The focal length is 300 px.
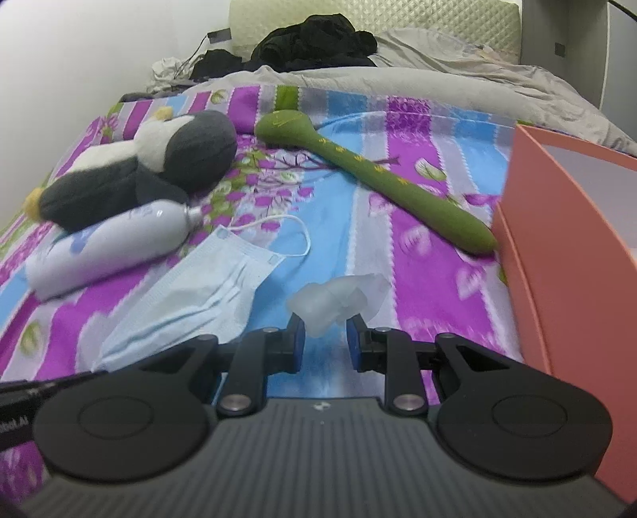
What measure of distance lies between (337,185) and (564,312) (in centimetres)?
28.8

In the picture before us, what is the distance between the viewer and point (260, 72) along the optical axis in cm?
57.4

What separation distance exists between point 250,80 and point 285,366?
0.633m

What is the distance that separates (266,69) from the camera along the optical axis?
56.8 centimetres

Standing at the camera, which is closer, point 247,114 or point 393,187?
point 393,187

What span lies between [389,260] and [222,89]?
538 millimetres

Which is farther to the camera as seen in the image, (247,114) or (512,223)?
(247,114)

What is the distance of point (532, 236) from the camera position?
0.178 m

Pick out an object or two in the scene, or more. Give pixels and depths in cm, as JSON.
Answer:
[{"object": "long green soft toy", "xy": [374, 175], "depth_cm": 33.3}, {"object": "grey blanket", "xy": [457, 75], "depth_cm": 50.7}, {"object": "salmon box", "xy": [569, 247], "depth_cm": 12.4}]

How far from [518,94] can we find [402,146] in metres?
0.349

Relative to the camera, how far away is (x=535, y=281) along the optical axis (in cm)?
16.7

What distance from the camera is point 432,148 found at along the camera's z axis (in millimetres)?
412

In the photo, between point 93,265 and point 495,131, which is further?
point 495,131

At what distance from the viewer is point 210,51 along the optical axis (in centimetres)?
143.8

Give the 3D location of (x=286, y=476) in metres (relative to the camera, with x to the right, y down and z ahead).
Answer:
(-0.006, 0.038, 0.037)

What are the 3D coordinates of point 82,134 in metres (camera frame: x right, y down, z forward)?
(-0.730, -0.339, 0.622)

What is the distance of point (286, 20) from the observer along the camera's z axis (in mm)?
1387

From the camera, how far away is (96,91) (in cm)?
99.4
